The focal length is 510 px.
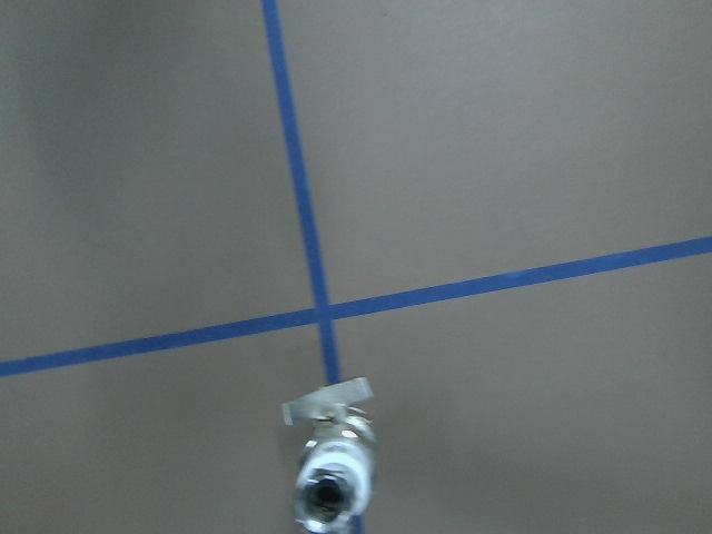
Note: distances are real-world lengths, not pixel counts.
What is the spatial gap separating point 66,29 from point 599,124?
0.364 m

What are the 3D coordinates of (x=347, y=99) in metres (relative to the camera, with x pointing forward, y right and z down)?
(0.340, -0.006, -0.110)

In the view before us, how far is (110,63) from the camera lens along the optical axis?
1.147 ft

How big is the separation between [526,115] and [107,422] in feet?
1.134

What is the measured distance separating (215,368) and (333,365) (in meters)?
0.079

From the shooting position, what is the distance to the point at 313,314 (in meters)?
0.340

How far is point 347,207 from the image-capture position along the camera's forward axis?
339 millimetres

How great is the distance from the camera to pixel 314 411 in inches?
11.43

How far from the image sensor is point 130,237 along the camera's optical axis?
0.347 m

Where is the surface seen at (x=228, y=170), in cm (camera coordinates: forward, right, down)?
(34.4, -8.5, -6.3)

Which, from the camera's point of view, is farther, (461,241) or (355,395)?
(461,241)

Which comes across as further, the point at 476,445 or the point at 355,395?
the point at 476,445

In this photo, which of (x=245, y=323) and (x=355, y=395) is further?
(x=245, y=323)

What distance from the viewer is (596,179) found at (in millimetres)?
330

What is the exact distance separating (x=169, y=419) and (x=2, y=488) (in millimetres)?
128

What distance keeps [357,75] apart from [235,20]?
9.1cm

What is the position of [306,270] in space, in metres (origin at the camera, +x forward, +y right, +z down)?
(0.340, -0.033, 0.004)

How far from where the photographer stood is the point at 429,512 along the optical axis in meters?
0.333

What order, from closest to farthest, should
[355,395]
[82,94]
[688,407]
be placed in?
[355,395]
[688,407]
[82,94]

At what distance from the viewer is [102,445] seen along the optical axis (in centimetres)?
34.7

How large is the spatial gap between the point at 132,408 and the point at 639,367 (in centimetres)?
33.3

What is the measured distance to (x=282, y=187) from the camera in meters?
0.342

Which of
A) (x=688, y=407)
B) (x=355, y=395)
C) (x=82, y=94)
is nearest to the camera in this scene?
(x=355, y=395)
